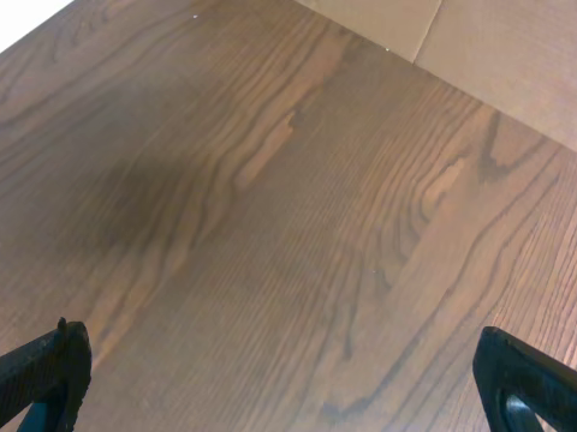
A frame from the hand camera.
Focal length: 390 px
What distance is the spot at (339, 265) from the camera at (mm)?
Approximately 391 mm
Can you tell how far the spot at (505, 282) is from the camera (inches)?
Approximately 15.5 in
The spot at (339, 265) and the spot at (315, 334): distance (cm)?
Approximately 7.1 cm
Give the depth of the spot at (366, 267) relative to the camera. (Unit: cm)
Approximately 39.2 cm
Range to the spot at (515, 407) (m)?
Approximately 0.084 m
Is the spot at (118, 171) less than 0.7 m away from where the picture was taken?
Yep
